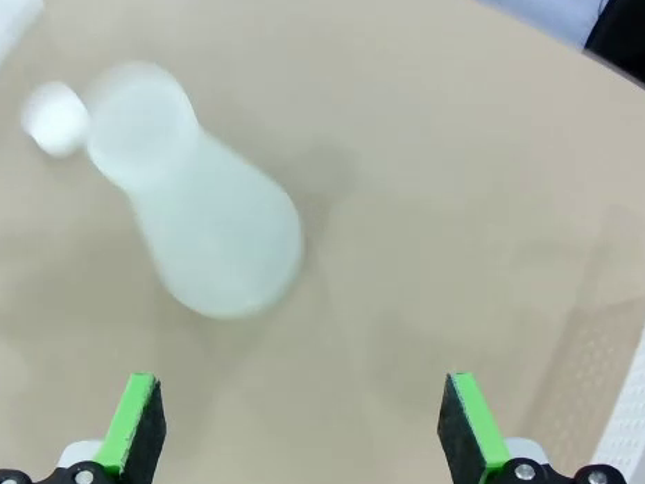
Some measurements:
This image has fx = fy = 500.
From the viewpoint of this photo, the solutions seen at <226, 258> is 276 millimetres away.
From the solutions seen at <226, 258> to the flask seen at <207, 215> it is 41 millimetres.
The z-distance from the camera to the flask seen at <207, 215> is 241 millimetres.
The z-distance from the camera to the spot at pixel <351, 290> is 335 millimetres.
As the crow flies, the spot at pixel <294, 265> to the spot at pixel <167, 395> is 127 millimetres.
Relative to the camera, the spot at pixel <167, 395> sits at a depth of 323 millimetres.
